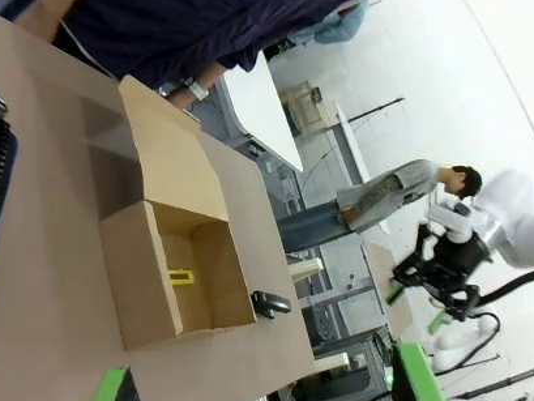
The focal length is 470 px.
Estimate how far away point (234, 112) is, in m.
1.311
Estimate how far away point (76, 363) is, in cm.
50.6
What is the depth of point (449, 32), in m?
3.935
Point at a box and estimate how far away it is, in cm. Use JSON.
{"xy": [139, 252], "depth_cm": 59.9}
